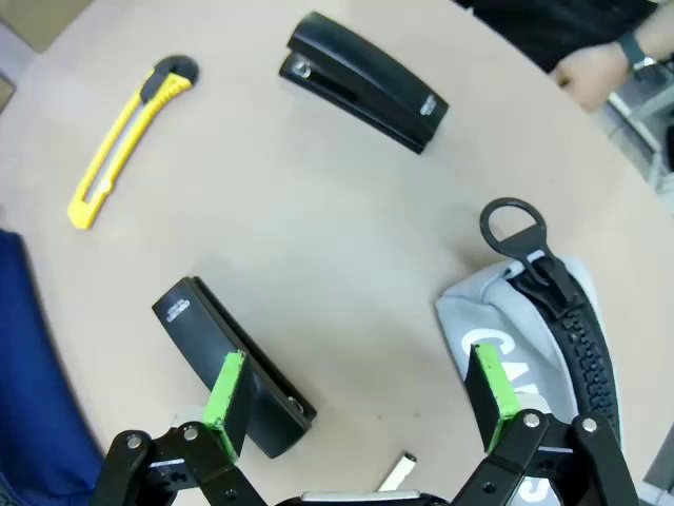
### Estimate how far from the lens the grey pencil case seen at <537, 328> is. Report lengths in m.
0.197 meters

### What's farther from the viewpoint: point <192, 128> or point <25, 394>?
Point <192, 128>

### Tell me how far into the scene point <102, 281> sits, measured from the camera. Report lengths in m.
0.230 meters

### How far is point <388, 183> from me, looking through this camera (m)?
0.259 meters

